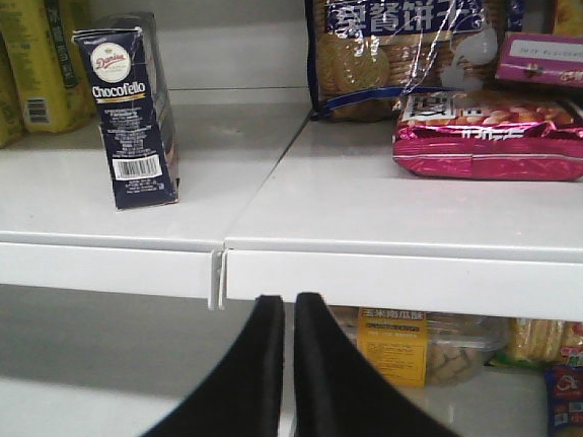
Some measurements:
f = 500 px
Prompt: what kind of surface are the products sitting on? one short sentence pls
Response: They're on white store-style shelves with a raised front edge.

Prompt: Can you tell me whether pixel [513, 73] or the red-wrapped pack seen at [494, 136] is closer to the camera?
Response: red-wrapped pack seen at [494, 136]

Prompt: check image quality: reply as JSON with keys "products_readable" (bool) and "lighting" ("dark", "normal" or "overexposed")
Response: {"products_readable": true, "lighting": "normal"}

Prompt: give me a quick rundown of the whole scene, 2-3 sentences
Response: The view shows packaged food on white shelving, with a dark upright box on the left and shiny red and dark blue packs on the right. A lower level holds a clear plastic container with an orange label and a few more packages at the right edge. A dark gripper pokes in from the bottom, and much of the shelf space on the left is empty.

